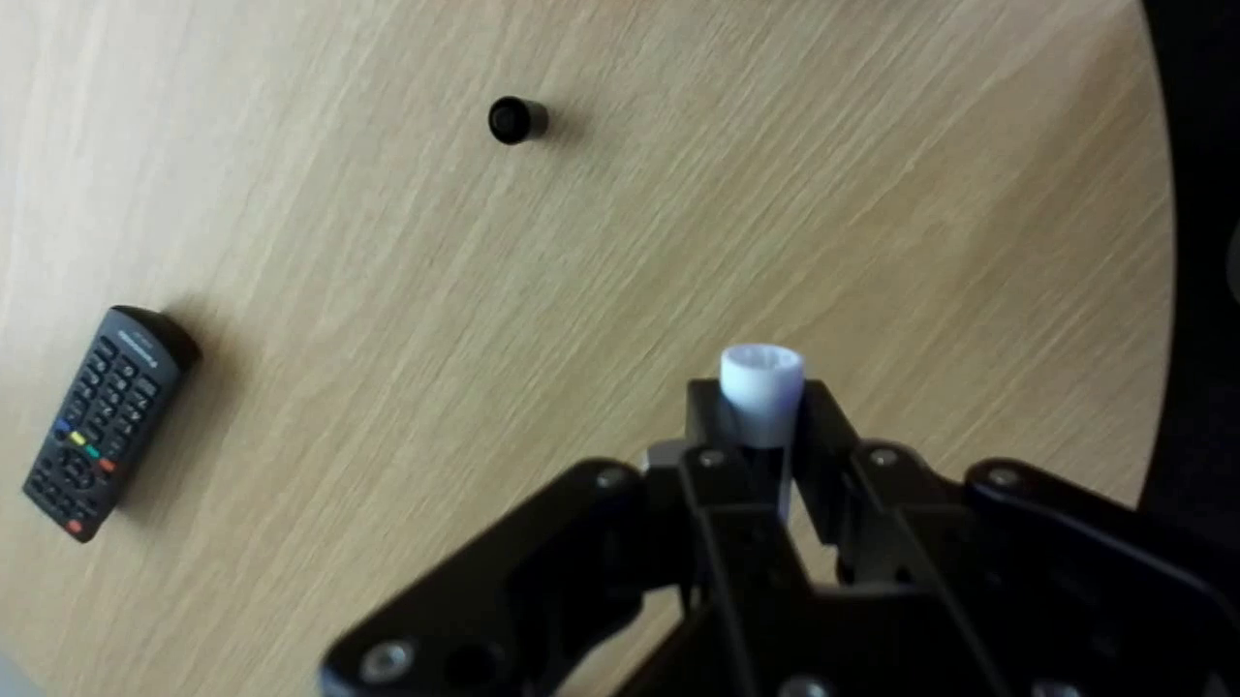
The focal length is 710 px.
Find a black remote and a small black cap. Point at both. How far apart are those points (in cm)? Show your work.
Black remote: at (110, 417), depth ≈ 38.0 cm
Small black cap: at (517, 119), depth ≈ 27.2 cm
Offset across the image ≈ 26.5 cm
Depth offset = 38.0 - 27.2 = 10.8 cm
Distance = √(offset across the image² + depth offset²) = √(26.5² + 10.8²) = 28.6 cm
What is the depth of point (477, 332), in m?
0.337
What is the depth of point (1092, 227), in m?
0.256
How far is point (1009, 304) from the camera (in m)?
0.271
